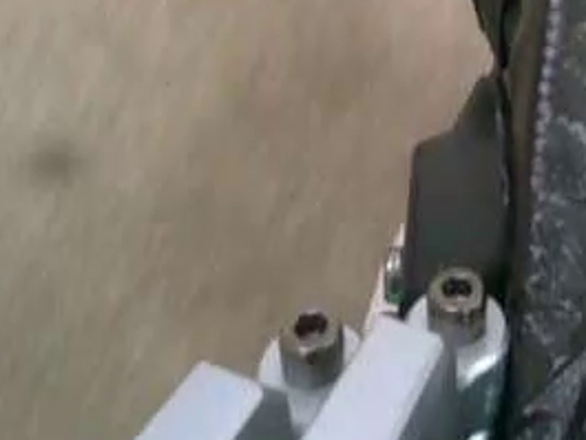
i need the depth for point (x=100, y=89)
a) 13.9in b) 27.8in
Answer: a) 13.9in
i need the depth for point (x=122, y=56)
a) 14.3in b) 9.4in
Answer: a) 14.3in
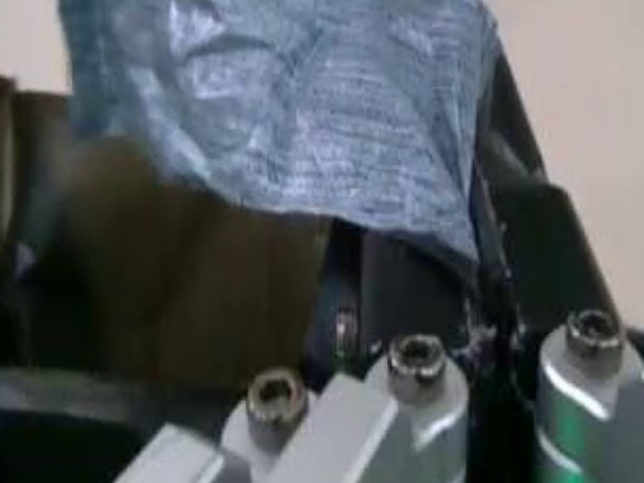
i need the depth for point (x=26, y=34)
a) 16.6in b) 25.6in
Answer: b) 25.6in
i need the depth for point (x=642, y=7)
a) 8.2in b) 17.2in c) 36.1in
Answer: b) 17.2in
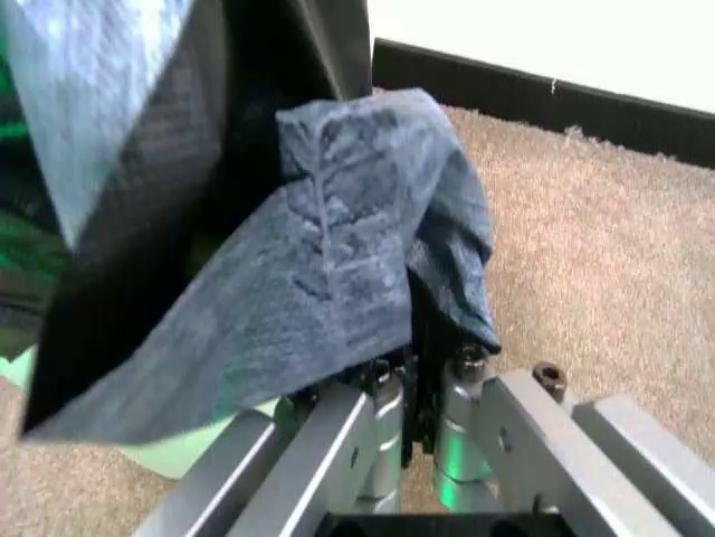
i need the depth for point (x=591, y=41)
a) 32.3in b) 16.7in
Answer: b) 16.7in
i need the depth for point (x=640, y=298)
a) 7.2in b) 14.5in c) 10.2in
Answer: b) 14.5in
